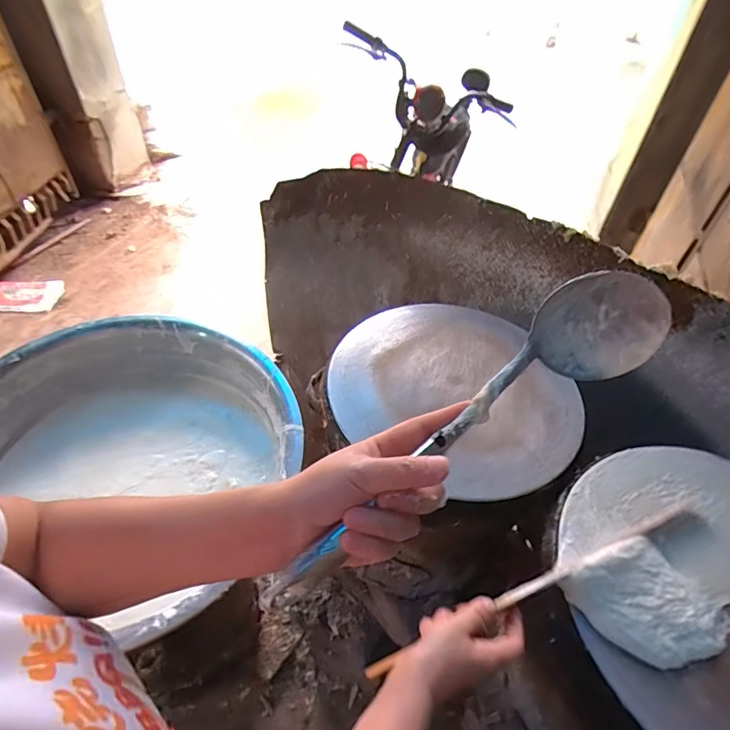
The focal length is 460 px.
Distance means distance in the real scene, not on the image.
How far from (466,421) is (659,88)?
212.2 centimetres

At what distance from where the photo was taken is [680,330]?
73.7cm

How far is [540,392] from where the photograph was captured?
689 mm

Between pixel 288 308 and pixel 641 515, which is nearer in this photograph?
pixel 641 515

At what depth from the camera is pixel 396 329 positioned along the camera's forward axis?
0.78m

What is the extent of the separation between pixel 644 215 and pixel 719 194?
0.82 metres

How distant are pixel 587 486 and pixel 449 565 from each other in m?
0.28

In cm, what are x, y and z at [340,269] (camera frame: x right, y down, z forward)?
(-5.8, -22.6, 109.6)

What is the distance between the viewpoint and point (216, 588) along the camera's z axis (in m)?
0.60

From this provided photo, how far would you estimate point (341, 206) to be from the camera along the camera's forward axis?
3.250 feet

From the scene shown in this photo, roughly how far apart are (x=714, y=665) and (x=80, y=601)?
568mm

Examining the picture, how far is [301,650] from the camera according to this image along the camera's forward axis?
3.913ft

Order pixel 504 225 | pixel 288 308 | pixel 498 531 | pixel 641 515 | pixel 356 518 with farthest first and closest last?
pixel 288 308, pixel 504 225, pixel 498 531, pixel 641 515, pixel 356 518

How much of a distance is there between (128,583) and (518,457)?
0.48 meters

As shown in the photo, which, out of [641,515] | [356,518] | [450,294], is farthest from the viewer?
[450,294]

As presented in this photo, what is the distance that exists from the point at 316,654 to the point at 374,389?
88.0 cm

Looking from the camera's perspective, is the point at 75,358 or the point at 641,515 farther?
the point at 75,358

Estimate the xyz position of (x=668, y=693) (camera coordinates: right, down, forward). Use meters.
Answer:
(0.288, 0.311, 0.440)

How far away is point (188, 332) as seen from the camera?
90.8cm

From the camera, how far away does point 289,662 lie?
1181mm

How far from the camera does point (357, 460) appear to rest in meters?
0.29

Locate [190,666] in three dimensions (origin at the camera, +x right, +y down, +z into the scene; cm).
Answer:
(-33.2, 57.2, 88.3)
